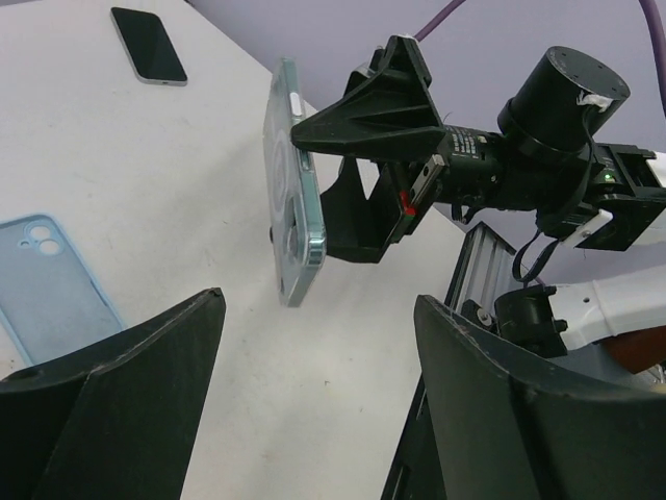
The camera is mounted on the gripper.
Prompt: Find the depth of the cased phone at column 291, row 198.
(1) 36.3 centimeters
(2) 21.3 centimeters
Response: (2)

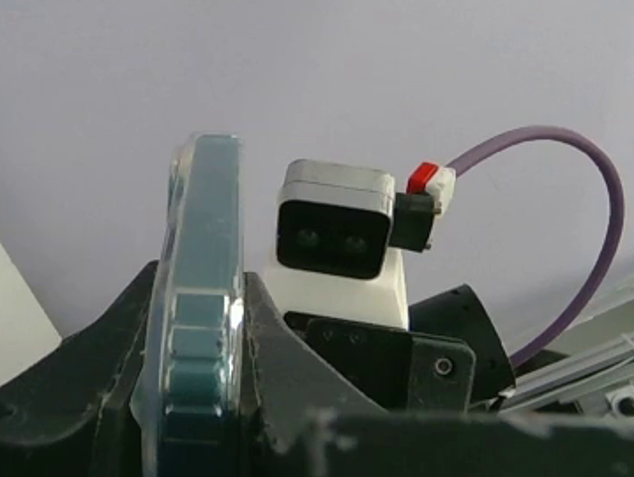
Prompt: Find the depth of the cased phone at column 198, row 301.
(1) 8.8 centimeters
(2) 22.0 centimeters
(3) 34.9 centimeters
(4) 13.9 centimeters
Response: (1)

